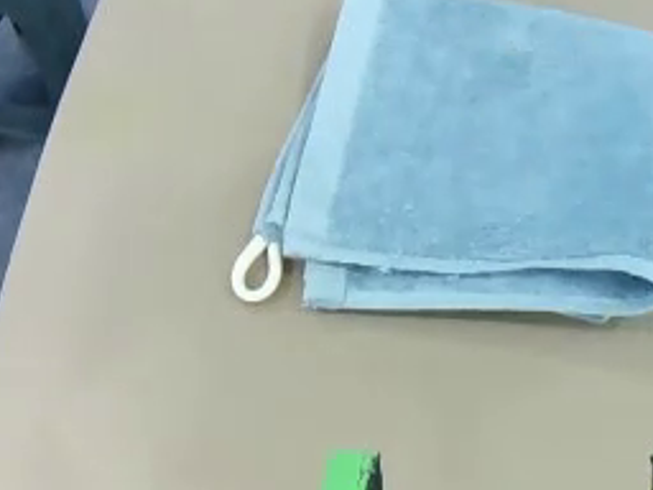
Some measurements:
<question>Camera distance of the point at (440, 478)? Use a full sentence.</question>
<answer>Seen from the camera, the point at (440, 478) lies at a depth of 37 centimeters.</answer>
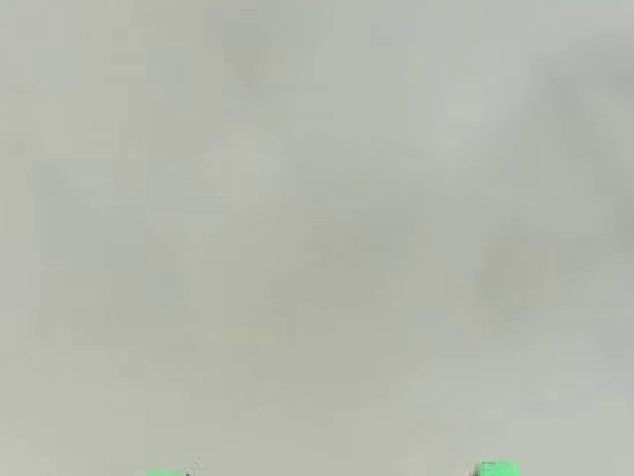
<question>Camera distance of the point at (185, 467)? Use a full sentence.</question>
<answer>Seen from the camera, the point at (185, 467) lies at a depth of 35 centimeters.</answer>
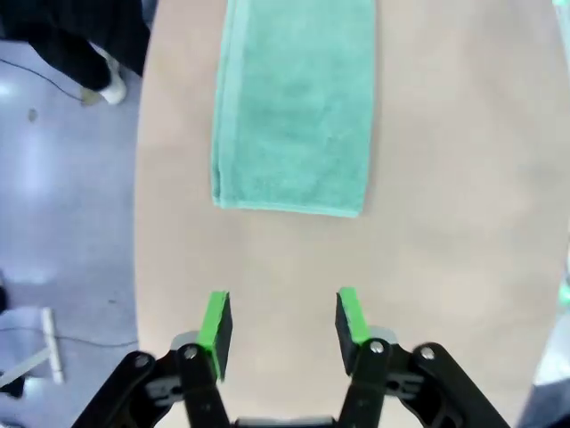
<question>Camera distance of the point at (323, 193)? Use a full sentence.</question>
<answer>Seen from the camera, the point at (323, 193) lies at a depth of 34 centimeters.</answer>
